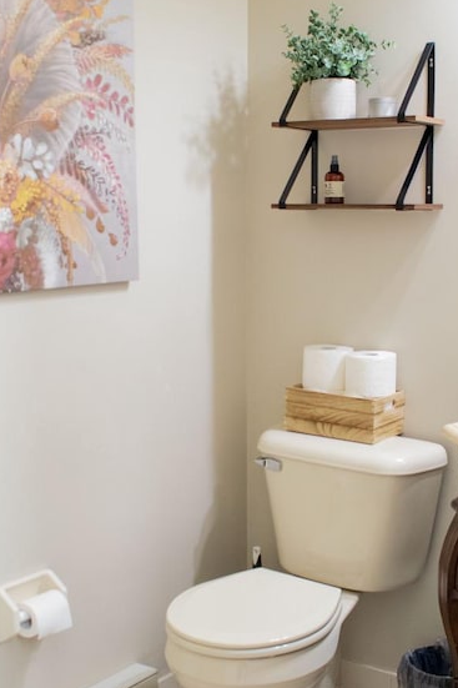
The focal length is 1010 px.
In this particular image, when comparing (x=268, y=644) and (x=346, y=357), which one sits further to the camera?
(x=346, y=357)

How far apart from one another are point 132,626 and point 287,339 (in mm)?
921

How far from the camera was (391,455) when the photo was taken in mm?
2574

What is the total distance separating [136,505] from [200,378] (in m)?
0.41

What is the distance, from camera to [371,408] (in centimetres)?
263

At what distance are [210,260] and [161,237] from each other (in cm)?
22

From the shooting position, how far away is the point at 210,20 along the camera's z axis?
2.80 metres

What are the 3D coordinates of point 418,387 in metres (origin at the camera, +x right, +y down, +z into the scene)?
(0.52, 0.12, 2.73)

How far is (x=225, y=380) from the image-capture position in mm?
3000

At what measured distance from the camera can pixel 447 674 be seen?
2.66 m

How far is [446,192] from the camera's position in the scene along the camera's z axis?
2622mm

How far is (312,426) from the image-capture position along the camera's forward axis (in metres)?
2.73

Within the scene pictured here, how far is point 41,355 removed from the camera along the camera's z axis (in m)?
2.42

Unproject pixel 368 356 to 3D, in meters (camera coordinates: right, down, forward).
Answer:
(0.37, 0.03, 2.68)

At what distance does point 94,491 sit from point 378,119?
1195 mm

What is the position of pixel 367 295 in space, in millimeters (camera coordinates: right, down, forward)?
(385, -135, 2792)

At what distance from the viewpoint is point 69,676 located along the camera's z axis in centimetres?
258

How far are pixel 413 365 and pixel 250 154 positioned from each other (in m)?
0.80

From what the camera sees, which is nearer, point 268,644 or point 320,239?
point 268,644

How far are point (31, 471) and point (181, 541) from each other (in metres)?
0.63
